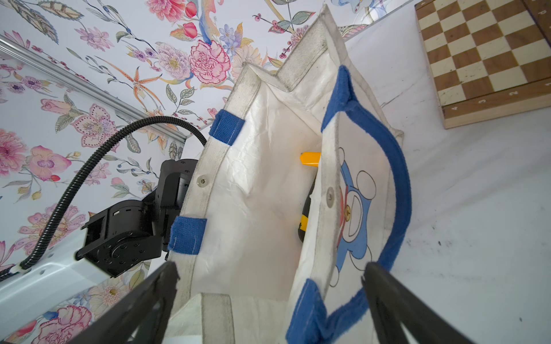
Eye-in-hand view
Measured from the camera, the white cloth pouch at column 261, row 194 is 31cm away.
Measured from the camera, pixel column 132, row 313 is 7cm away.
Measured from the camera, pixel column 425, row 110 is 31cm away.
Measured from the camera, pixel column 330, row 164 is 14cm away.
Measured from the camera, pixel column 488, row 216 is 23cm away.
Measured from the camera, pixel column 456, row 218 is 24cm away.
